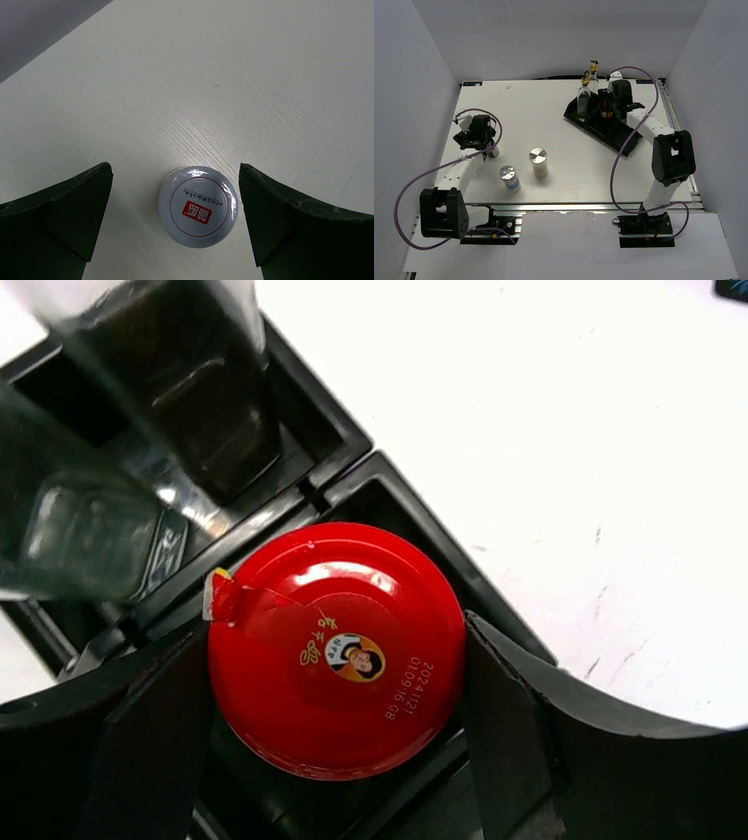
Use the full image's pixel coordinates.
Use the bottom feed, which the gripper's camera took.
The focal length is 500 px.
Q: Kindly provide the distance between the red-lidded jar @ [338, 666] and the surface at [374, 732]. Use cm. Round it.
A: 2
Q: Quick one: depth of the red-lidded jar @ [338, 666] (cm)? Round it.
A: 12
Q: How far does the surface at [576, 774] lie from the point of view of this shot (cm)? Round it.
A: 7
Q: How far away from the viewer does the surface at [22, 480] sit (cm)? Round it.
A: 13
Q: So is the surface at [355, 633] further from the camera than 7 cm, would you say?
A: yes
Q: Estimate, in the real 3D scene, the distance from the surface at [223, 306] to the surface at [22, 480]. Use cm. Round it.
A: 7
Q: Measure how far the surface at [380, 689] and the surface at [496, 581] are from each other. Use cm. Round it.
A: 19
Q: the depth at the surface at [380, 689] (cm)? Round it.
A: 12
